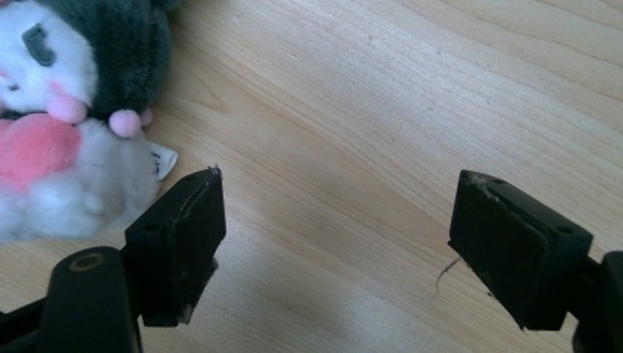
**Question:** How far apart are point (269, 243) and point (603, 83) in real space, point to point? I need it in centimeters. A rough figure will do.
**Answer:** 18 centimeters

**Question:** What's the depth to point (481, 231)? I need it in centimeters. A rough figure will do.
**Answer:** 8 centimeters

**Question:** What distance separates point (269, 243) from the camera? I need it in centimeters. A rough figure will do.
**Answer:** 15 centimeters

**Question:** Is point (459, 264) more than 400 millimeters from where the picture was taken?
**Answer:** No

